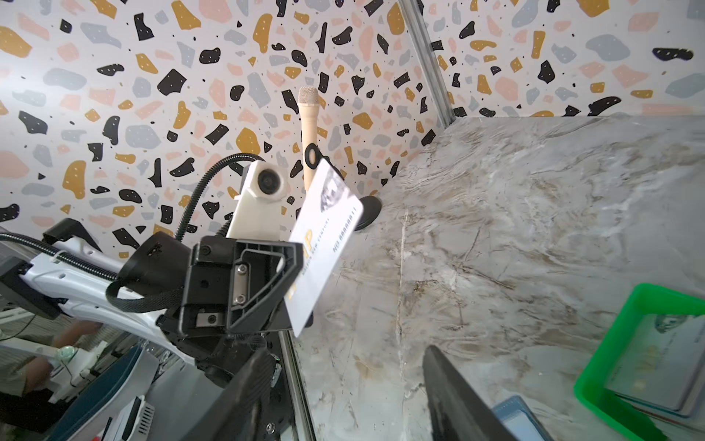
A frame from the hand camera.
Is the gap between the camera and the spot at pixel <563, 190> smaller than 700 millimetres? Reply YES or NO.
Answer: YES.
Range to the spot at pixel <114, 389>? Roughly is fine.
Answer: 611 millimetres.
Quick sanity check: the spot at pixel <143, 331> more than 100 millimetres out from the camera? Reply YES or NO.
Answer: YES.
